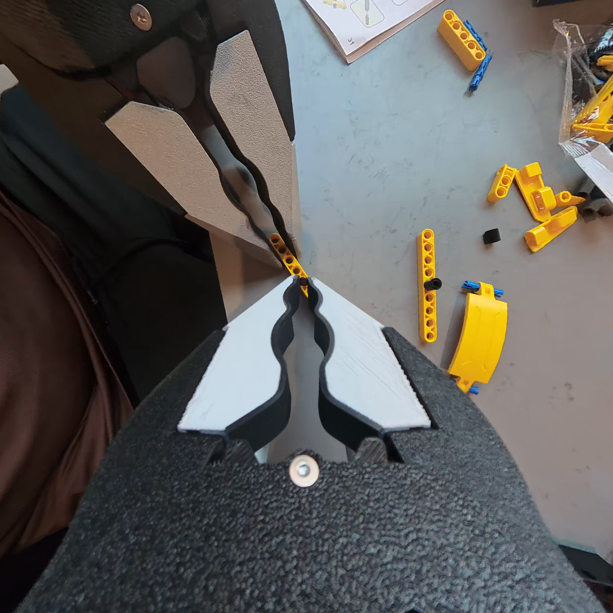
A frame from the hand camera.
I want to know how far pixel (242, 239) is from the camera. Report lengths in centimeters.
Close to 13.8 centimeters.
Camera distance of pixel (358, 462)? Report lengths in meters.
Roughly 0.057 meters.
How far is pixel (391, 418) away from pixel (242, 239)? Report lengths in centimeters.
The distance is about 11.1 centimeters.
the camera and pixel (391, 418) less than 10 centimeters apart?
Yes.
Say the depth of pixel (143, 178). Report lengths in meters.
About 0.108 meters from the camera.
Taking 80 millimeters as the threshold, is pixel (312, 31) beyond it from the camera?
Yes.
